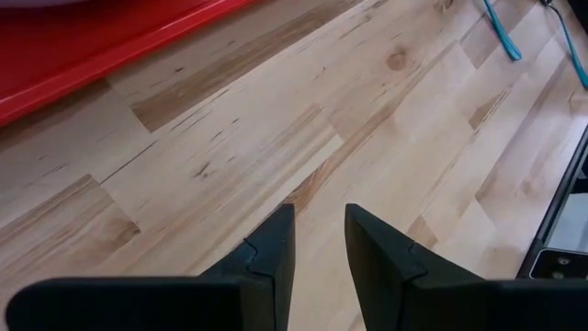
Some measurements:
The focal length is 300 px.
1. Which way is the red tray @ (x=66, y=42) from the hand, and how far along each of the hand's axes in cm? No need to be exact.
Left 14 centimeters, up 7 centimeters, forward 9 centimeters
